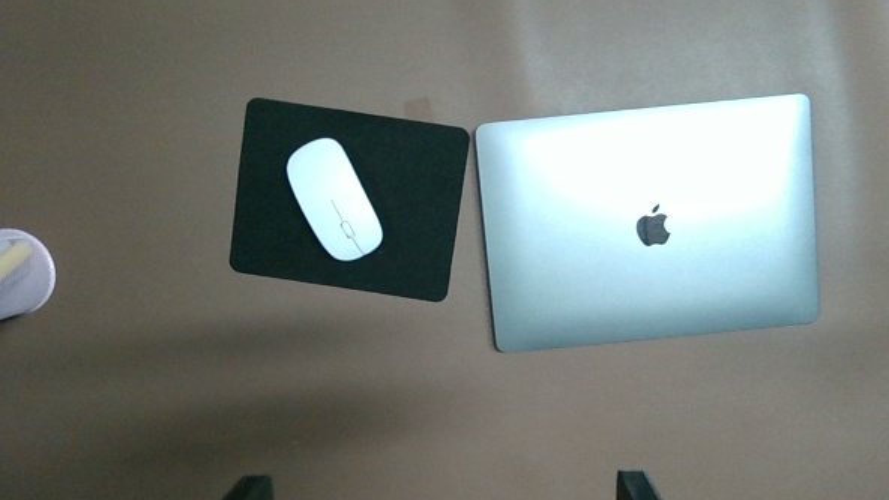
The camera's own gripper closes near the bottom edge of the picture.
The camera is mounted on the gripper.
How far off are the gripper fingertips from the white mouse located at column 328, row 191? Around 39.4 centimeters, I'd say.
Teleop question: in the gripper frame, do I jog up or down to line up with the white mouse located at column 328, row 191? The gripper should go up.
